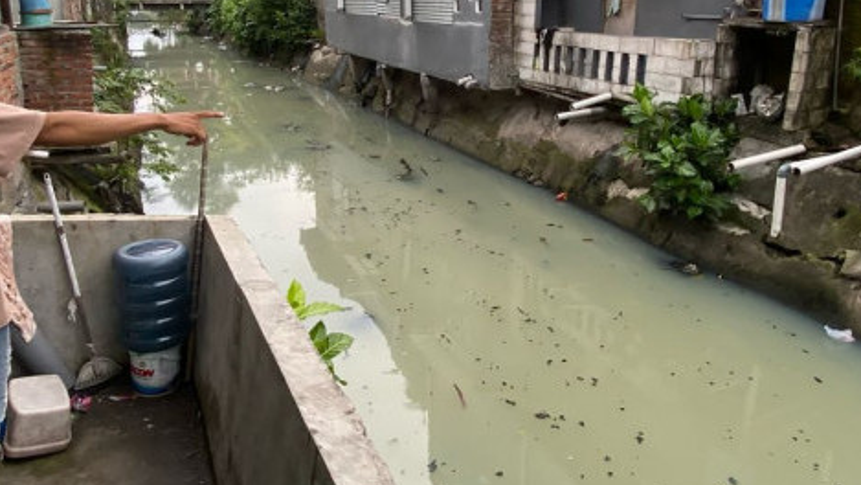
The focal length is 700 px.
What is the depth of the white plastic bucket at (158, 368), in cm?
324.4
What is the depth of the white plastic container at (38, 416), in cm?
277.0
